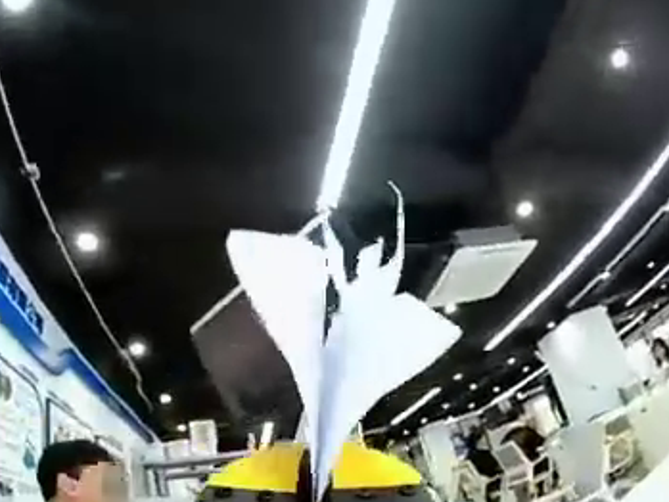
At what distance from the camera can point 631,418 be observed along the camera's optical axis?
2535 millimetres

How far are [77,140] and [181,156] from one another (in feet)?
2.103

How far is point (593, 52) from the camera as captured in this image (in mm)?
2295

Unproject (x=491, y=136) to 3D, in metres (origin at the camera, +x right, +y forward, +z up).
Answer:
(1.195, 2.819, 0.867)

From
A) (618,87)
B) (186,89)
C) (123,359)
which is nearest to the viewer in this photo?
(186,89)

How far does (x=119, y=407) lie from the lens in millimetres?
3814

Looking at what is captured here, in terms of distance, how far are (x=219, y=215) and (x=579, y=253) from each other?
13.633 feet

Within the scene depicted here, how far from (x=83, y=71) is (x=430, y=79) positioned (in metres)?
2.018

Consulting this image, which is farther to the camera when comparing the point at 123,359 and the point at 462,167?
the point at 123,359

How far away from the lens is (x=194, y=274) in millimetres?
3086

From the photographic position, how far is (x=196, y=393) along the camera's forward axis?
4.822 metres

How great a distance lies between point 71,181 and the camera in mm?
2078

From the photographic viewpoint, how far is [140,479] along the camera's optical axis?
3830 mm

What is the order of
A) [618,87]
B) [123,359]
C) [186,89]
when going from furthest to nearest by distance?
[123,359] → [618,87] → [186,89]

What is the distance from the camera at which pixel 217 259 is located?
118.75 inches

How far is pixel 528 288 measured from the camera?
476.0 centimetres

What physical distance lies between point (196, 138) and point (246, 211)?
69.5 cm

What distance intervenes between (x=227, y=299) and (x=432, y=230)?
2.741m

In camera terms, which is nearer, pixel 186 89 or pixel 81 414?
pixel 186 89

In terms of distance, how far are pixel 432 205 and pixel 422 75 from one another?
48.06 inches

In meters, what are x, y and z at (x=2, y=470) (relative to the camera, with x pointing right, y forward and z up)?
(-1.619, 1.253, -1.073)

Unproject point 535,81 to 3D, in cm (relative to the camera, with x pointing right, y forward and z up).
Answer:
(146.0, 247.5, 122.7)
